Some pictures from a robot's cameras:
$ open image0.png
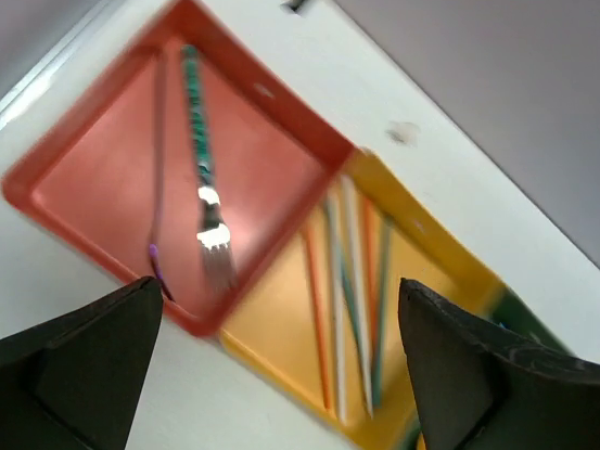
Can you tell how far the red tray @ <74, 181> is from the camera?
13.5 inches
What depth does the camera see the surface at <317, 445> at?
15.6 inches
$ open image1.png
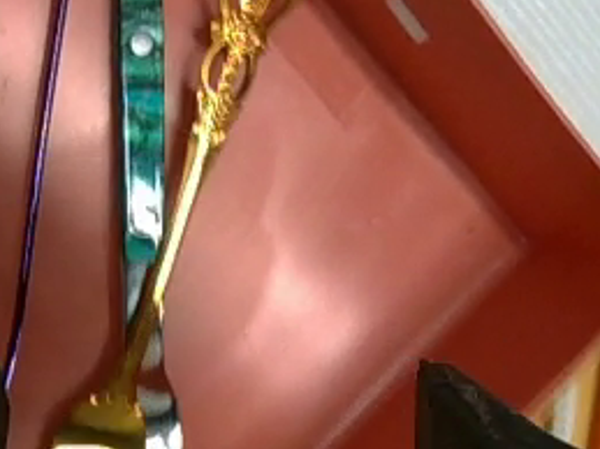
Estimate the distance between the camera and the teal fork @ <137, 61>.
9.5 inches
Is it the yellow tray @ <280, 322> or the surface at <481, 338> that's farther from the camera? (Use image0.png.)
the yellow tray @ <280, 322>
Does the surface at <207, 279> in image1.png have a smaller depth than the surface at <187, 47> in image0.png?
yes
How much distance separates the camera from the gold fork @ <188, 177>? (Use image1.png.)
9.8 inches
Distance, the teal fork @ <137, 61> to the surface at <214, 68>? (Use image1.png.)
0.9 inches
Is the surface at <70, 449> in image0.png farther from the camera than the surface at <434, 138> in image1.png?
no
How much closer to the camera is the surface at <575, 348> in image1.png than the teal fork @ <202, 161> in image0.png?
5.1 inches
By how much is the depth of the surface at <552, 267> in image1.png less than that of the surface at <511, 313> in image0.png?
5.9 inches
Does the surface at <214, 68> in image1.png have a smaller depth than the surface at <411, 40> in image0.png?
yes
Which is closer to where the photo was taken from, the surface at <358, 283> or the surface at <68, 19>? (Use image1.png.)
the surface at <68, 19>
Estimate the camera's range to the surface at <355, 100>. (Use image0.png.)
16.9 inches
